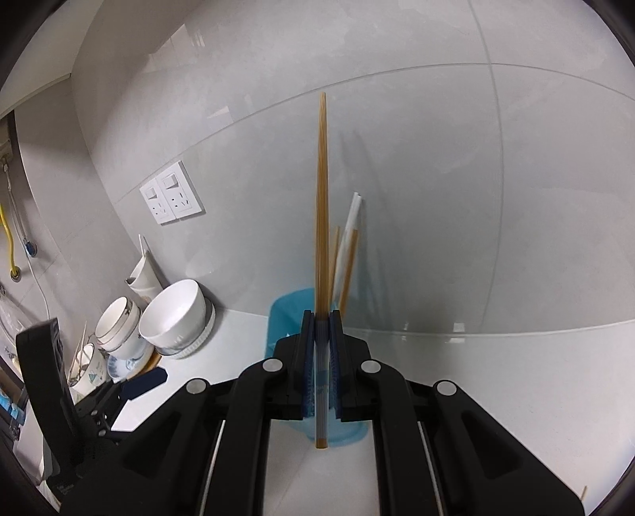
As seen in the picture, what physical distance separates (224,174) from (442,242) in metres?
0.269

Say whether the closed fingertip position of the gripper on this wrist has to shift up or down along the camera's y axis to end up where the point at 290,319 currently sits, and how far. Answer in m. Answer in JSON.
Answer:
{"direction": "down", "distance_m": 0.043}

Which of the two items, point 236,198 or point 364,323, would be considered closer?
point 236,198

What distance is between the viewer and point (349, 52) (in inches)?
5.89

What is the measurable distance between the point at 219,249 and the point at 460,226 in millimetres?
353

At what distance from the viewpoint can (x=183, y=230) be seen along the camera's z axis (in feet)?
1.291

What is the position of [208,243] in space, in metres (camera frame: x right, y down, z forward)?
(-0.198, -0.025, 0.387)

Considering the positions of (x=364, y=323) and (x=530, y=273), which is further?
(x=364, y=323)

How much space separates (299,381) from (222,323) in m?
0.473

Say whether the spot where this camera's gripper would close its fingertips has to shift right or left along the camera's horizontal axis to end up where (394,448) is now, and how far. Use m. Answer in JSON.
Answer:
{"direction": "right", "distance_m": 0.016}

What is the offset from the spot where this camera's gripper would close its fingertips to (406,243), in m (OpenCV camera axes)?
(0.088, -0.052, 0.122)

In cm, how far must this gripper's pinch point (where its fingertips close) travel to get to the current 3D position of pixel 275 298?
29.7

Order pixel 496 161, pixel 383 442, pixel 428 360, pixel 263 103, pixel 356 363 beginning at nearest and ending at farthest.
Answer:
pixel 383 442 → pixel 356 363 → pixel 496 161 → pixel 263 103 → pixel 428 360

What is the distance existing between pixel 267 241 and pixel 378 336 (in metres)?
0.217

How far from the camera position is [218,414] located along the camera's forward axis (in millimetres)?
64

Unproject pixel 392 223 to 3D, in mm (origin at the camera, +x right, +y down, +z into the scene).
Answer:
(71, -36, 243)

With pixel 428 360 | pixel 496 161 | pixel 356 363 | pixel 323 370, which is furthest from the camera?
pixel 428 360

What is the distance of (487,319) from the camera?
269 mm

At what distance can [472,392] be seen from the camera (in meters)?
0.232

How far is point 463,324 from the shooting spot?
0.951ft

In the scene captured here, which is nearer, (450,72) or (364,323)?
(450,72)

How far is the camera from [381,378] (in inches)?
2.85

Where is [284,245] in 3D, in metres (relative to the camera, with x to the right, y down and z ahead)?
(-0.052, -0.017, 0.320)

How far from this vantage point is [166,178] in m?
0.312

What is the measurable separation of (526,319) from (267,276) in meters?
0.395

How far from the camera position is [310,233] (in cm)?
29.2

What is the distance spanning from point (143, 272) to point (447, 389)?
0.656 metres
